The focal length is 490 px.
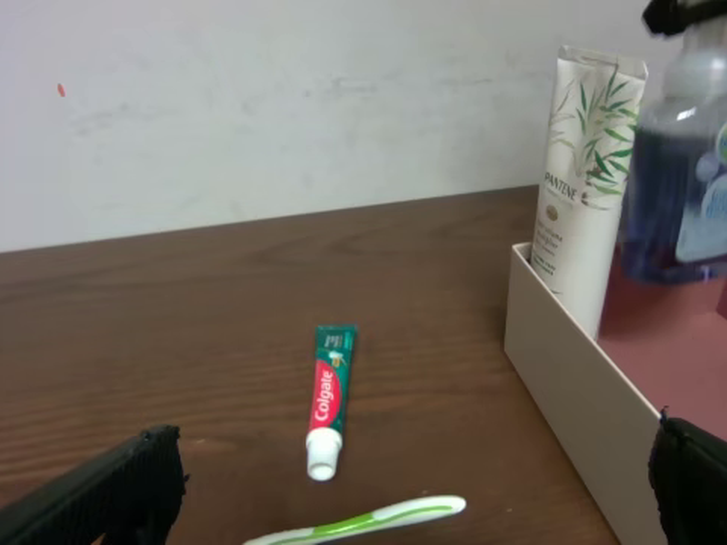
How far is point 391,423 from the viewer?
32.2 centimetres

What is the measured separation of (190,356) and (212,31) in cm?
33.0

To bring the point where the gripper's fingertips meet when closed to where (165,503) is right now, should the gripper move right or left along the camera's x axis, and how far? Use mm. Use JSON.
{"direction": "left", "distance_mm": 43}

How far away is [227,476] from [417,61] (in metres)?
0.460

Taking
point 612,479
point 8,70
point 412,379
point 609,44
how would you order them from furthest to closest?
1. point 609,44
2. point 8,70
3. point 412,379
4. point 612,479

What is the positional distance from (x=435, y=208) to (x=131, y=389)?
39.0 cm

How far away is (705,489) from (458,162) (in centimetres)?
57.6

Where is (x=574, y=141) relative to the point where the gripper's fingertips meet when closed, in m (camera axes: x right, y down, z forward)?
(0.107, -0.105, 0.163)

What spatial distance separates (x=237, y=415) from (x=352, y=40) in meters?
0.402

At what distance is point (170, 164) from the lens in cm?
57.4

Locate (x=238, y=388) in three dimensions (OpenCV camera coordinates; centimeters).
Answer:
(-9.0, 8.4, 36.6)

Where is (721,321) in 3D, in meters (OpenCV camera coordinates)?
(0.289, 0.040, 0.369)

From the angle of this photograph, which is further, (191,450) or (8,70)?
(8,70)

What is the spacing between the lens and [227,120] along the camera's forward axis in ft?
1.830

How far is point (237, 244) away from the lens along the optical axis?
0.568 metres

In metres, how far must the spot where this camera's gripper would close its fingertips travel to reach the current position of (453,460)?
0.217

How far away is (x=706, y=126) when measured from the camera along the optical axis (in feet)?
0.775

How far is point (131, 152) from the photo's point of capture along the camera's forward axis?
562 millimetres

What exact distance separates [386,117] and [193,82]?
0.212 meters

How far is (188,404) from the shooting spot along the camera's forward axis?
356 mm

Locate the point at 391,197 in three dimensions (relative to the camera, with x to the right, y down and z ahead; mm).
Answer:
(37, -96, 630)

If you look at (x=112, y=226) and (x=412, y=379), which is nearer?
(x=412, y=379)

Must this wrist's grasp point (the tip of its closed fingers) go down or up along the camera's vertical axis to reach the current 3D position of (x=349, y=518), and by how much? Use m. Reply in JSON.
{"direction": "down", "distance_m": 0.100}

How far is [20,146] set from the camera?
0.545m

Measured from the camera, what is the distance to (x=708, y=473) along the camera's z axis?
72mm

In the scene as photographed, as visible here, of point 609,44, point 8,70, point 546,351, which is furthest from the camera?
point 609,44

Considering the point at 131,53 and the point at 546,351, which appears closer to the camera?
the point at 546,351
